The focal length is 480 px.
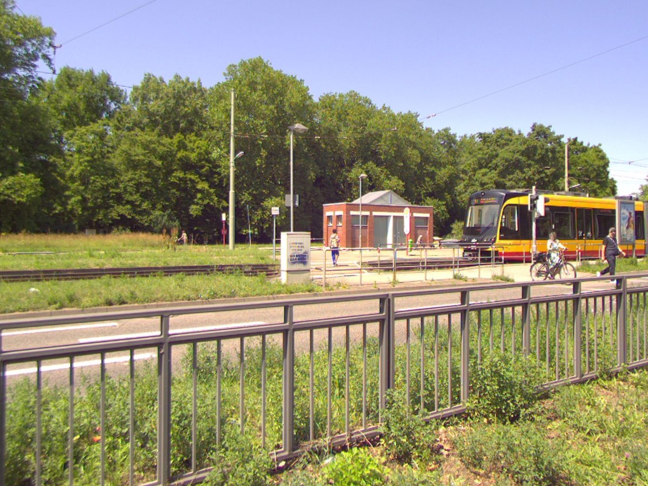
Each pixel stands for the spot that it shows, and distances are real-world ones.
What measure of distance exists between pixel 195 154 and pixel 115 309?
146 feet

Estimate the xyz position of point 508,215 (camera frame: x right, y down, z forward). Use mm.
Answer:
(9674, -1386, 25409)

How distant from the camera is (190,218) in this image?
5341 centimetres

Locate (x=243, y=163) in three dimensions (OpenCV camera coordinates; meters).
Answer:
(-9.29, -8.81, 54.69)

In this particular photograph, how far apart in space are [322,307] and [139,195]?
43159mm

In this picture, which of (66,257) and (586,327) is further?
(66,257)

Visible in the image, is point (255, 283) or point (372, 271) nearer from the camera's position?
point (255, 283)

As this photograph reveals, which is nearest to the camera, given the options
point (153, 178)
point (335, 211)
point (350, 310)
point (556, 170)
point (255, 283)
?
point (350, 310)

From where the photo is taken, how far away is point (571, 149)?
263 ft

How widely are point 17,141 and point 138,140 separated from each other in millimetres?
11443

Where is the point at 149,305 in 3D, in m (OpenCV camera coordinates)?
(-3.67, 1.27, 10.03)

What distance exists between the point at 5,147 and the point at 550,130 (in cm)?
6244

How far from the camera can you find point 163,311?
957 centimetres

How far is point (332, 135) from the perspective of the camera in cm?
6980

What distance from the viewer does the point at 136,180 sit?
163ft

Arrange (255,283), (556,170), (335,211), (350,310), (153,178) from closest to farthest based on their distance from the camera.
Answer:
(350,310), (255,283), (335,211), (153,178), (556,170)

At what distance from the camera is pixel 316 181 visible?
78.5m

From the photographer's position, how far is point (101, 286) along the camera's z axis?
1047 centimetres

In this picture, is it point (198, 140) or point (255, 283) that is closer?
point (255, 283)

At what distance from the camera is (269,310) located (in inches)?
376

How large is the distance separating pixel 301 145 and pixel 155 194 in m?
18.9

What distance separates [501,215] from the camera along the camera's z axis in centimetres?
2537

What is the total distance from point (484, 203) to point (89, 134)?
161 ft
